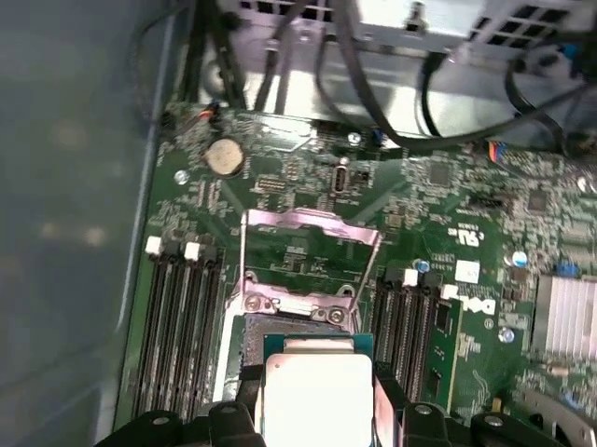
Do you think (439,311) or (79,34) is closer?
(79,34)

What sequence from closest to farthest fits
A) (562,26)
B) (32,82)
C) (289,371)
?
(32,82), (289,371), (562,26)

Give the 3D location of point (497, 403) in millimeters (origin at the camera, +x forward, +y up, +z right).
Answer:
(196, -95, 108)

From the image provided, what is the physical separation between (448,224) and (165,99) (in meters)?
0.178

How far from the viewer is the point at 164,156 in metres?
0.212

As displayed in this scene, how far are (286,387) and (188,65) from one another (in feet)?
0.643

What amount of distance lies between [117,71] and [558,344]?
0.262 metres

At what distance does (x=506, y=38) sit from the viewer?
0.213m

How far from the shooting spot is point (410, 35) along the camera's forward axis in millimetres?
136

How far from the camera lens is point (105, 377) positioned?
7.56 inches

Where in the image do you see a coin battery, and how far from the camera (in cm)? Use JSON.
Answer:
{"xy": [224, 156], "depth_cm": 20.6}

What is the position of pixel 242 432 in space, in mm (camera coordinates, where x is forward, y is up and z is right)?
(91, -51, -14)

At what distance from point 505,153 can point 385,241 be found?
0.286 ft

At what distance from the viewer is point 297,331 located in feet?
0.660

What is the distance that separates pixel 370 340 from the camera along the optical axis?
156 mm

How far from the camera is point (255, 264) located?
209 mm

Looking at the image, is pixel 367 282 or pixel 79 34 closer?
pixel 79 34

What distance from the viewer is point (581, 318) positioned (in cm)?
20.1
